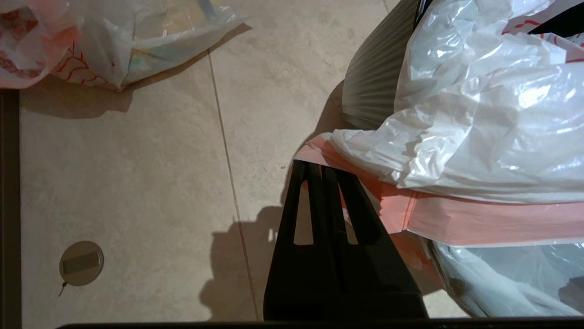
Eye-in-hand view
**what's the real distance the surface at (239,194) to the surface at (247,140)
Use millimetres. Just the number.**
83

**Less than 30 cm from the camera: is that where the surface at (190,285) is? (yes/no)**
no

